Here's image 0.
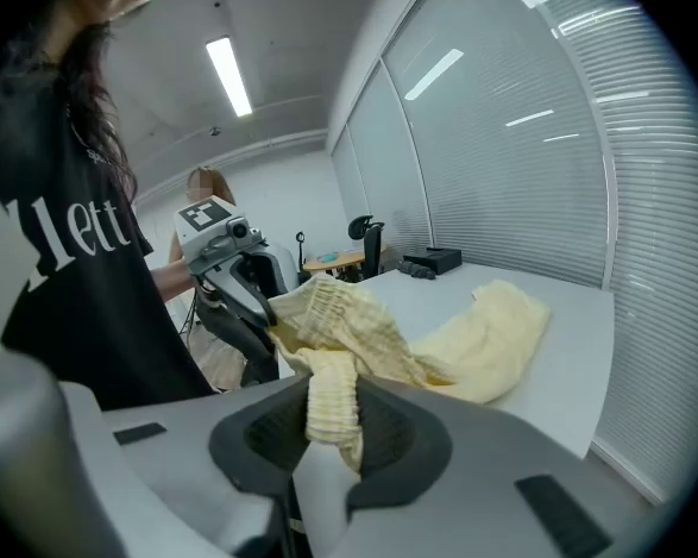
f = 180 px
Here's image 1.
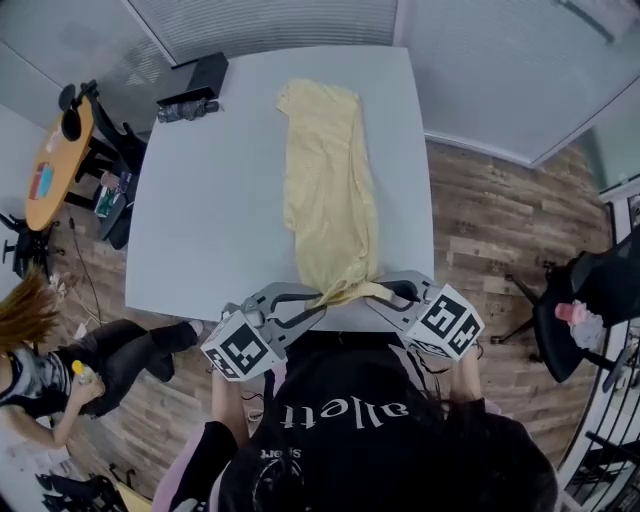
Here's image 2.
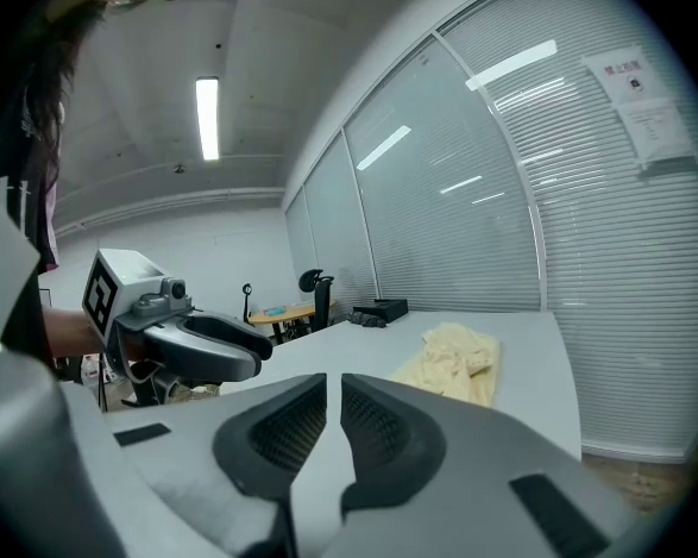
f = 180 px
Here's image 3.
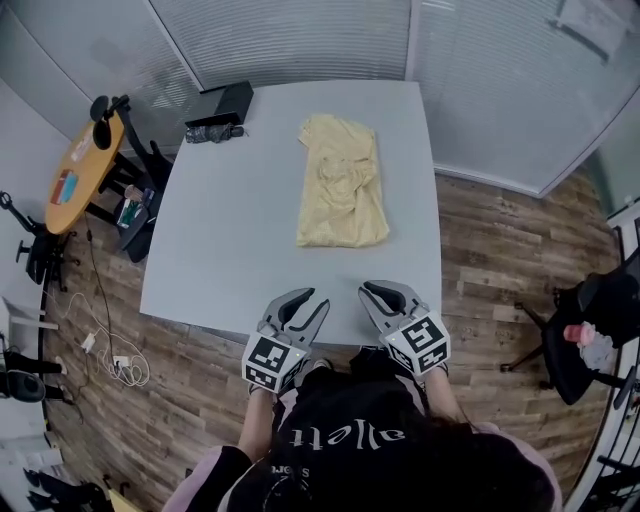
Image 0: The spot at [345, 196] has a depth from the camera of 2963 millimeters.
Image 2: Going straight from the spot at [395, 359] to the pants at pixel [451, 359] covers 194 millimeters.
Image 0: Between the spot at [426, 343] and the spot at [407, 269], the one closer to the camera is the spot at [426, 343].
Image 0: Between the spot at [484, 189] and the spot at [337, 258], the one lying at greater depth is the spot at [337, 258].
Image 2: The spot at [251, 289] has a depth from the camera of 2674 millimeters.
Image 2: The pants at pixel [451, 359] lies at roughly 361 millimeters from the camera.
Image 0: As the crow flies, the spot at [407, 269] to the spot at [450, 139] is 814 millimeters.
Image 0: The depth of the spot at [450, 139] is 823 millimeters.
